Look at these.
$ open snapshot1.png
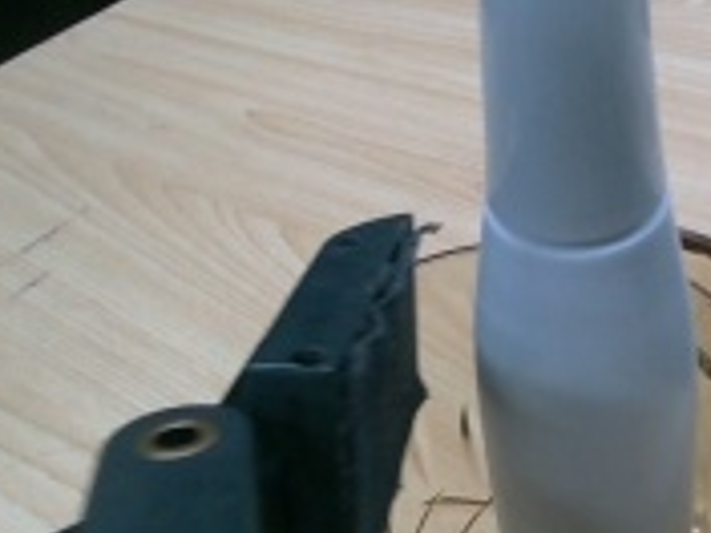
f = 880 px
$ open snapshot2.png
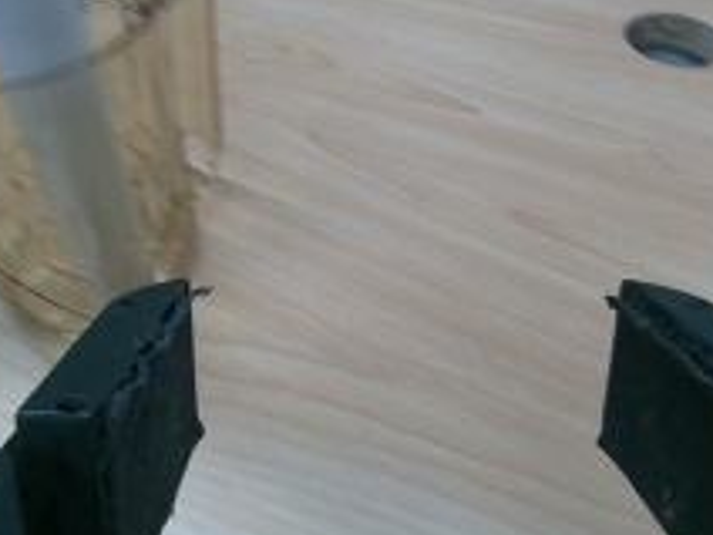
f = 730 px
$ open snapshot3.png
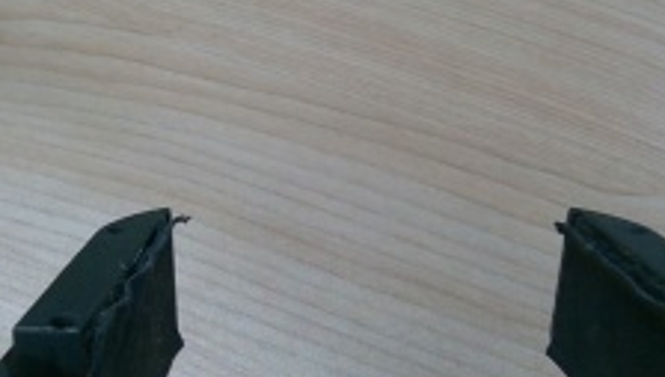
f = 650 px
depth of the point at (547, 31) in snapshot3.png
22.1 centimetres.

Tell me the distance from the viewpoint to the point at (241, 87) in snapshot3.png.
20.5 centimetres.

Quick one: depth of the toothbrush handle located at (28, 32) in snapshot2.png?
16.4 centimetres.

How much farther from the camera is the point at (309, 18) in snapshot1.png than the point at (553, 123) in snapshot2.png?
14.7 centimetres.

